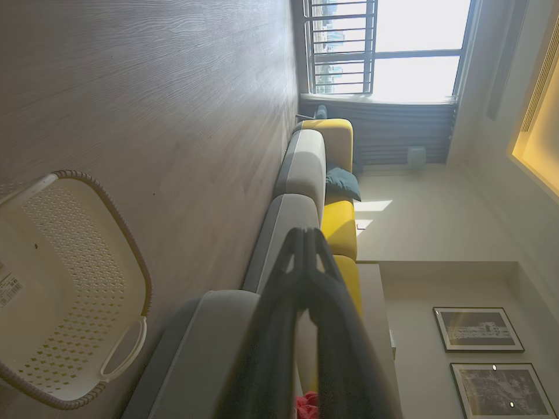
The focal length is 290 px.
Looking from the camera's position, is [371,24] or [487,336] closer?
[487,336]

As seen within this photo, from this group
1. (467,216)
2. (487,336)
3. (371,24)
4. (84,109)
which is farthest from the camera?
(371,24)

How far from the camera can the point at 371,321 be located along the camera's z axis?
6.483 feet

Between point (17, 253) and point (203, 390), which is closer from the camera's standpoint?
point (17, 253)

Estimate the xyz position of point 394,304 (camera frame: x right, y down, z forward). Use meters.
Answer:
(0.935, 0.781, 2.242)

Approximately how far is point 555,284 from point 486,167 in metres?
1.486

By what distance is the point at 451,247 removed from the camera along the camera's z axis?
2.359 metres

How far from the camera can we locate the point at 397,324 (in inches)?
82.71

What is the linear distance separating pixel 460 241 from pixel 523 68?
1.922m

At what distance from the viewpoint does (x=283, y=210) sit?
176.3 centimetres

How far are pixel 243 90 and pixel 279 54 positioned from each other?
1.041 m

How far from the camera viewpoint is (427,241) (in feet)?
8.058

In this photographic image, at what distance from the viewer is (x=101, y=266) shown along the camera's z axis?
533 millimetres

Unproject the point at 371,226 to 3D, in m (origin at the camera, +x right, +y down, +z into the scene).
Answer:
(0.899, 0.163, 2.722)

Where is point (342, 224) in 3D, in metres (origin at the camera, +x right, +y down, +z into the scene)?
(0.526, 0.125, 2.366)

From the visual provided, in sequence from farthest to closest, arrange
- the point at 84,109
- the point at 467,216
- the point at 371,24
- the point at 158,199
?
the point at 371,24
the point at 467,216
the point at 158,199
the point at 84,109

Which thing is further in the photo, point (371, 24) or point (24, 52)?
point (371, 24)

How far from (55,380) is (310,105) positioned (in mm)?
3276

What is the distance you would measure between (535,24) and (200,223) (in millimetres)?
3596

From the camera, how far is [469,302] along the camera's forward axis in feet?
7.025

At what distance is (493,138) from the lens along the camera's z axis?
2852mm

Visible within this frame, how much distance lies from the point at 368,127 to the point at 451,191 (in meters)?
1.217

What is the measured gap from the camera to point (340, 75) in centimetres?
334.7
